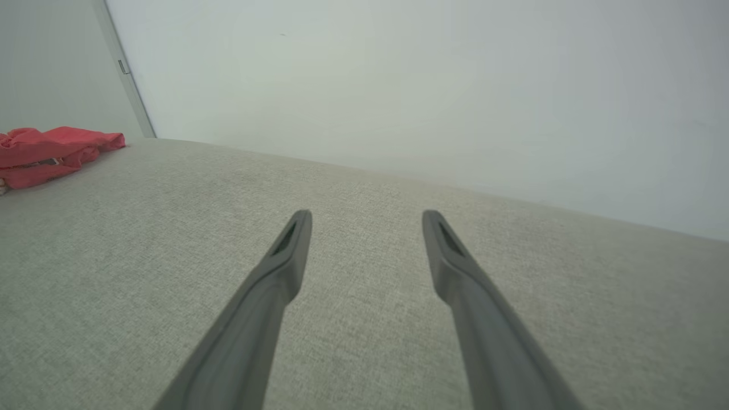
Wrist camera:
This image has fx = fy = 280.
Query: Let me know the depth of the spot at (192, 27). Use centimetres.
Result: 61 centimetres.
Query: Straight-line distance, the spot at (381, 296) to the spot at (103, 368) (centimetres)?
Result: They're about 15 centimetres apart.
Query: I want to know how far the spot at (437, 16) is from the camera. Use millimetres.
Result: 410 millimetres from the camera.
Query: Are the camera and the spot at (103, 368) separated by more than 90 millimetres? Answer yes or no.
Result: yes
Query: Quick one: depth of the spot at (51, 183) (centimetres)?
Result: It's about 32 centimetres away.
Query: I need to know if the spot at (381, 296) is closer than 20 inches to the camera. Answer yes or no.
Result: yes
